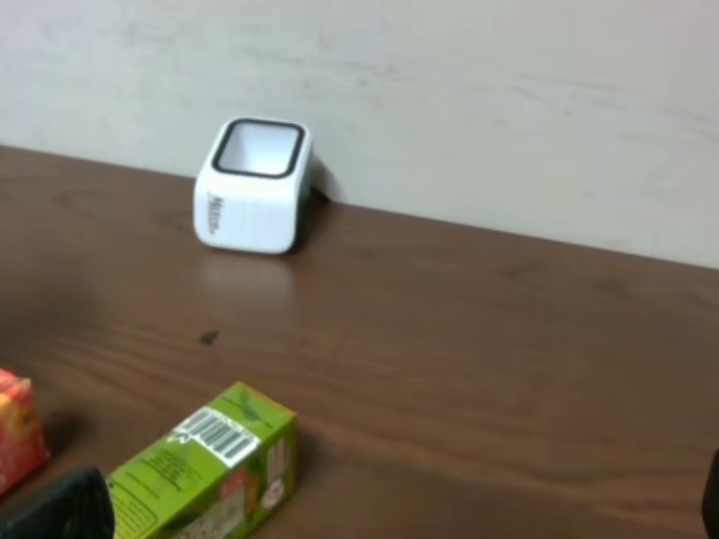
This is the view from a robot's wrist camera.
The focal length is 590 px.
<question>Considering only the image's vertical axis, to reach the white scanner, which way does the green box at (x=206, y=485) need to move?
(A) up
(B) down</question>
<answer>(A) up</answer>
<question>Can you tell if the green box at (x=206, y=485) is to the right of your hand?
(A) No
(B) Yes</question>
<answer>(A) No</answer>
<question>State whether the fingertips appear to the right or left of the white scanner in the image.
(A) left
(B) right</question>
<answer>(B) right</answer>
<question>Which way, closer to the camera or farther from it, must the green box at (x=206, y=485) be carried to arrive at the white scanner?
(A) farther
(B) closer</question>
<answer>(A) farther</answer>
